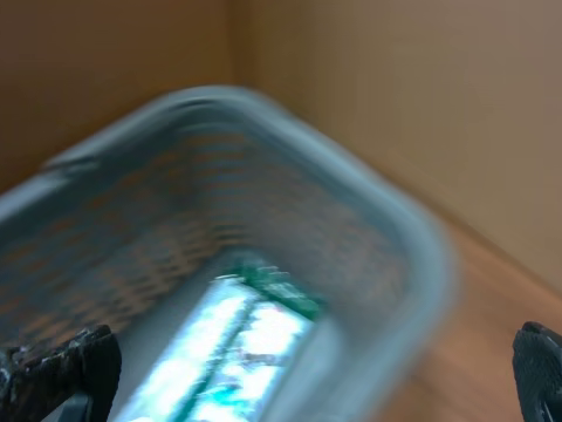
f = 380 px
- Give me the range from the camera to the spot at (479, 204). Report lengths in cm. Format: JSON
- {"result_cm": 55.7}
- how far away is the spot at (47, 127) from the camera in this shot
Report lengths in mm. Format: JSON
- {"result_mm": 468}
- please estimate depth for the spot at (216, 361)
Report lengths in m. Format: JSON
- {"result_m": 0.456}
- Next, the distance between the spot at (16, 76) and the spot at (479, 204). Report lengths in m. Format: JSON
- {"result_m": 0.608}
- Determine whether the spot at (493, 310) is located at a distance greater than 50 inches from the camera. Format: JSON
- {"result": false}
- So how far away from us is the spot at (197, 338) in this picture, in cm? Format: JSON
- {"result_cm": 46.9}
